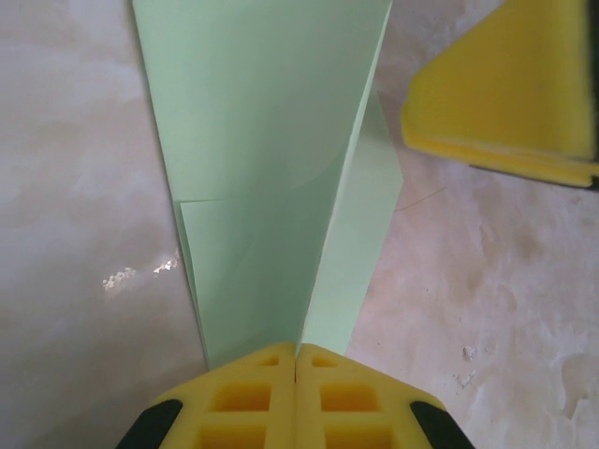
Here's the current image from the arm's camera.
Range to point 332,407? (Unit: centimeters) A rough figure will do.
7
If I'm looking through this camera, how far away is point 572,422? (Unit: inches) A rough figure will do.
8
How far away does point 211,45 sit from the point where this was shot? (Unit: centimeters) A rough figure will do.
11
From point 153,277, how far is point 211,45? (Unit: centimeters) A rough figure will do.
7
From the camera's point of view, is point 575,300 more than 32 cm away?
nope
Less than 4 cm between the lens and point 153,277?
nope
